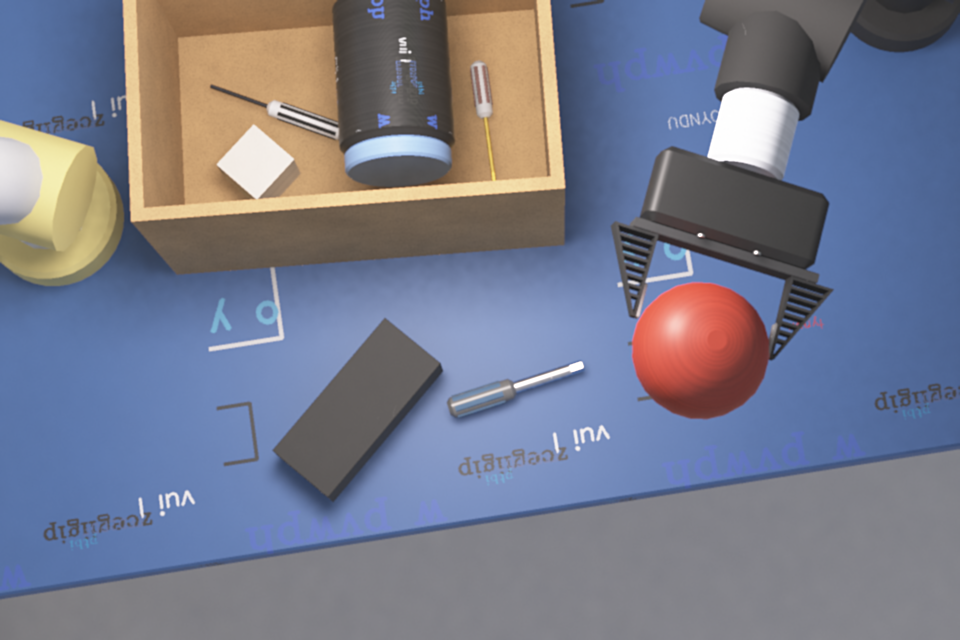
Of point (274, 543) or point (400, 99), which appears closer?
point (400, 99)

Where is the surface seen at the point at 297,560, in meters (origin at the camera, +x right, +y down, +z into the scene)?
(-0.217, 0.286, 2.386)

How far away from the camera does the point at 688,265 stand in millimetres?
1537

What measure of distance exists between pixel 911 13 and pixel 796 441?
0.339 meters

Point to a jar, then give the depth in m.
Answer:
(393,90), 1.416 m

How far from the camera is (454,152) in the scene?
155.8cm

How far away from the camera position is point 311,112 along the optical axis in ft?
5.117

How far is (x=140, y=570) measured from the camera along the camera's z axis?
1508 mm

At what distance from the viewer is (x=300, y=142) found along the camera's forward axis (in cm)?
156.5

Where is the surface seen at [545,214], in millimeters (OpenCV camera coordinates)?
(47, -76, 1445)

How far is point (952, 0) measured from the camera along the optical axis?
1.441m

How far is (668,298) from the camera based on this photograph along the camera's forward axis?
1.125 m

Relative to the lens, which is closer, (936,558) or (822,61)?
(822,61)

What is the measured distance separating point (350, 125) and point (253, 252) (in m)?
0.137

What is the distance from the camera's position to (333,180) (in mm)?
1558

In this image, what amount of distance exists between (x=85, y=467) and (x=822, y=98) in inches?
24.97

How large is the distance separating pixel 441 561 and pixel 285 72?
942 millimetres
